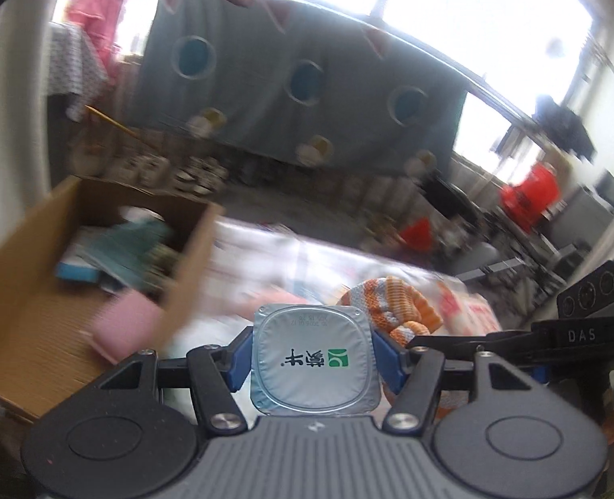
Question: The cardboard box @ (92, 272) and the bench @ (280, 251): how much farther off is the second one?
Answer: 0.21 m

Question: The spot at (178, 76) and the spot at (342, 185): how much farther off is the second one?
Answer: 0.46 m

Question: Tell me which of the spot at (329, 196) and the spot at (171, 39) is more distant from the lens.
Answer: the spot at (329, 196)

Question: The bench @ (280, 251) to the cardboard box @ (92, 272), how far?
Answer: 0.35 m

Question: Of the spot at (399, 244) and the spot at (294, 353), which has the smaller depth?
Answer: the spot at (294, 353)

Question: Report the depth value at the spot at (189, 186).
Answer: 1.37 m

